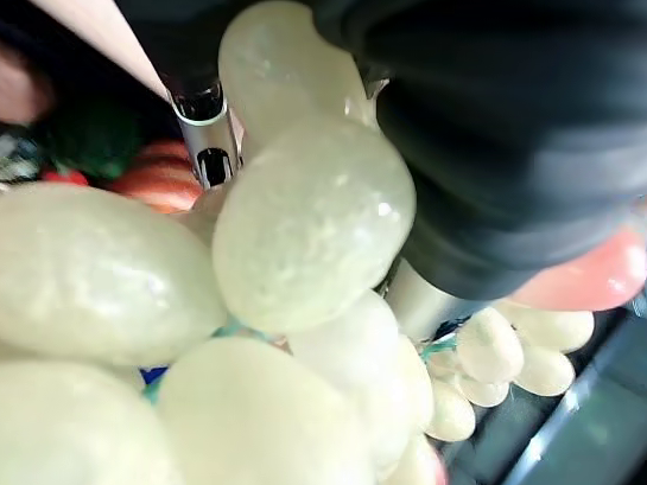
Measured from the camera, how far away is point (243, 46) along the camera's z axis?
64 millimetres

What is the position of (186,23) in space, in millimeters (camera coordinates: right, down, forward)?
(-24, -39, 69)

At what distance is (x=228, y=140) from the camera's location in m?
0.119

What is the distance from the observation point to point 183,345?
0.205ft

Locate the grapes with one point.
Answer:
[304, 228]

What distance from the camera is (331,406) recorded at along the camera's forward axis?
0.065 metres

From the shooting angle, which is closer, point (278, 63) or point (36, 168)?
point (278, 63)

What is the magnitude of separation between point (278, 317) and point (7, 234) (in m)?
0.042

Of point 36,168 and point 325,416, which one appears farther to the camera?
point 36,168

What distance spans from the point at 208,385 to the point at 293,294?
0.070 ft

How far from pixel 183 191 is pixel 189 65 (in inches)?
13.67

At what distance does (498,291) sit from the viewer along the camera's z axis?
2.77 inches

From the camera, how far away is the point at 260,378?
6.2 centimetres

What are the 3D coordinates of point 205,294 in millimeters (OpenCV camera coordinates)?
(-21, 9, 64)

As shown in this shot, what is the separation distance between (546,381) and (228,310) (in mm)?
130

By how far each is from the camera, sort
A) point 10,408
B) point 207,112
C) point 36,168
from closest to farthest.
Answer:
point 10,408
point 207,112
point 36,168

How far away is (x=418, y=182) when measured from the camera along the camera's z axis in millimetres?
63

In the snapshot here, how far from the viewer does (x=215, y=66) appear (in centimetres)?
8.6
